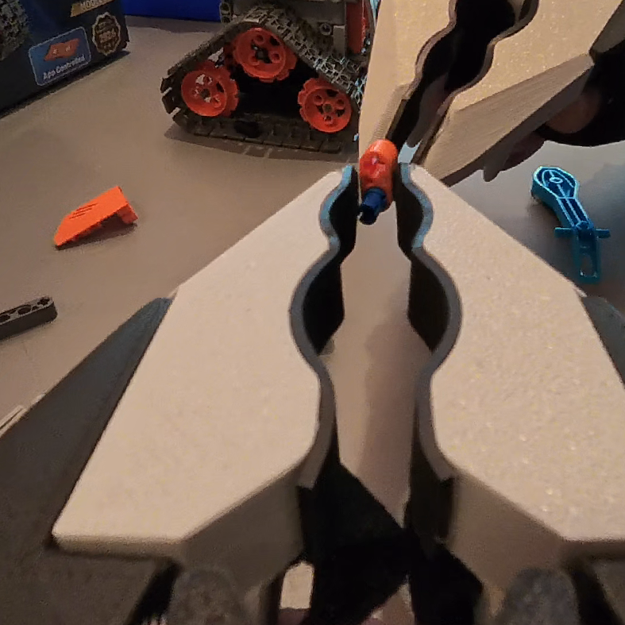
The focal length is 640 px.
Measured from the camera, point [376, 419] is 0.248 metres away.
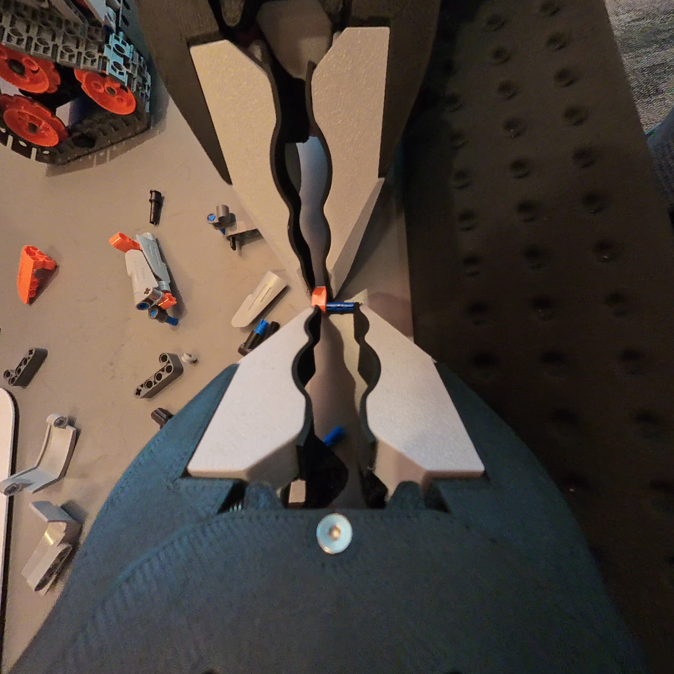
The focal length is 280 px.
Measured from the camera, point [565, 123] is 0.124 metres away.
